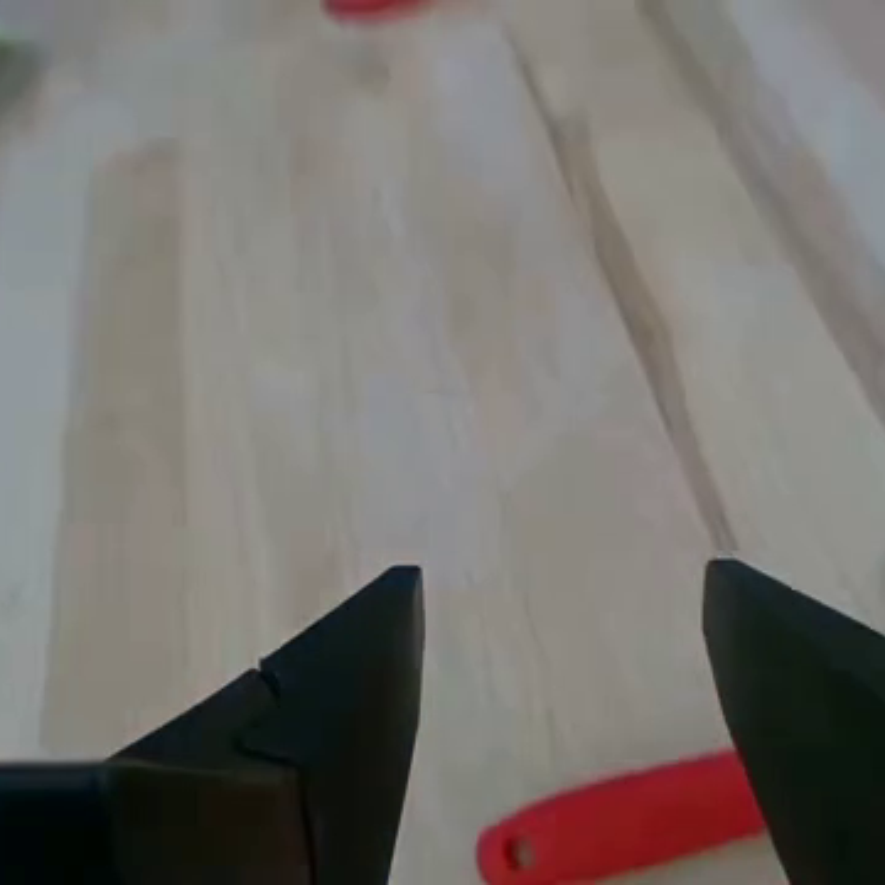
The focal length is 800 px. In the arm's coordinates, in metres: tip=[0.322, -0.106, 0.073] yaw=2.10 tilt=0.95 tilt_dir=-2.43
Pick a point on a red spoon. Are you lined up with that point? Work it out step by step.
Red spoon: pixel (664, 812)
Going straight down, the gripper lands at: (621, 725)
Error right in the image ≈ 0.008 m
Error up in the image ≈ -0.018 m
Image right, in the arm's axes = (cos(yaw), sin(yaw)) = (cos(2.10), sin(2.10)) = (-0.505, 0.863)
Image up, in the arm's axes = (-sin(yaw), cos(yaw)) = (-0.863, -0.505)
Move = error right × image right + error up × image up = 0.008 × (-0.505, 0.863) + (-0.018) × (-0.863, -0.505) = (0.011, 0.016) m
Goal = tip + move = (0.322, -0.106) + (0.011, 0.016) = (0.333, -0.090) m
Distance to move = √(0.011² + 0.016²) = 0.019 m
Lined up (within 0.02 m)? 0.019 < 0.02, so yes
